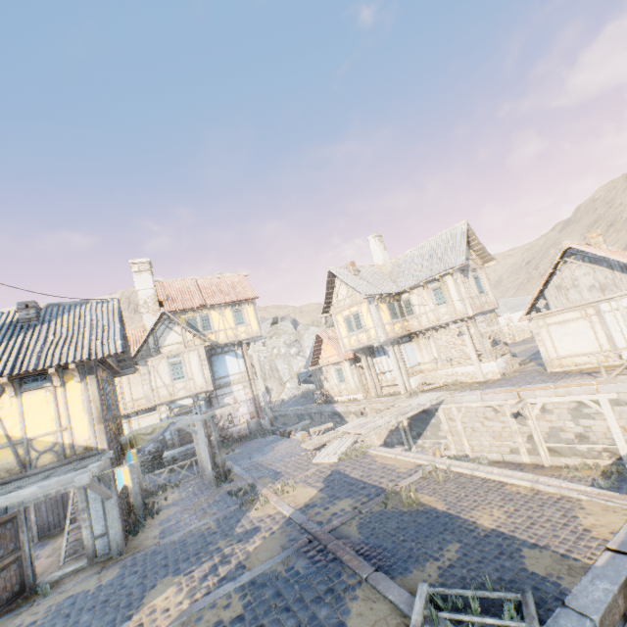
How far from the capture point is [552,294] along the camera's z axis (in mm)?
16031

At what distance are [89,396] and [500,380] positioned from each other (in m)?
19.5

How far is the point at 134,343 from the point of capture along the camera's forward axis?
73.2 ft

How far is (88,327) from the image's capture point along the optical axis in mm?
11336

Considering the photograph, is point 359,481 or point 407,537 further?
point 359,481

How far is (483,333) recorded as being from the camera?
1909cm

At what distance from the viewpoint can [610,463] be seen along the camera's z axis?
12.3 m

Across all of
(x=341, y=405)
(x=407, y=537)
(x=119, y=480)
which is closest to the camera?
(x=407, y=537)

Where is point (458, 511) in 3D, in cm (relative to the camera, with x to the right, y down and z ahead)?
(311, 427, 675)

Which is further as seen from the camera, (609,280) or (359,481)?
(609,280)

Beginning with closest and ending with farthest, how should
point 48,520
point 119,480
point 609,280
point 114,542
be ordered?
point 119,480, point 114,542, point 48,520, point 609,280

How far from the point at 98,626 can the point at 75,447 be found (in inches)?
195

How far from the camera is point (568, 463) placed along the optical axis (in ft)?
43.9

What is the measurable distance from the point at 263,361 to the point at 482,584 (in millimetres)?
58565

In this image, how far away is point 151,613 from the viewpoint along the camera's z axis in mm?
6207

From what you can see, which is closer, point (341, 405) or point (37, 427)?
point (37, 427)

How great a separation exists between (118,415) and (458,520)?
44.6 feet

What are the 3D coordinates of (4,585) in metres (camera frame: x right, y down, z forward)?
(-7.79, 6.85, 7.90)

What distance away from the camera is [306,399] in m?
36.5

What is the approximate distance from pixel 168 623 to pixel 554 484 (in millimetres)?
8114

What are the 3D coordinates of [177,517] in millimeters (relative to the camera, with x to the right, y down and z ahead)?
(-4717, 7101, 10898)

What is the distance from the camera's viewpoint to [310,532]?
24.3ft

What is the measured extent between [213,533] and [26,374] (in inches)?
286
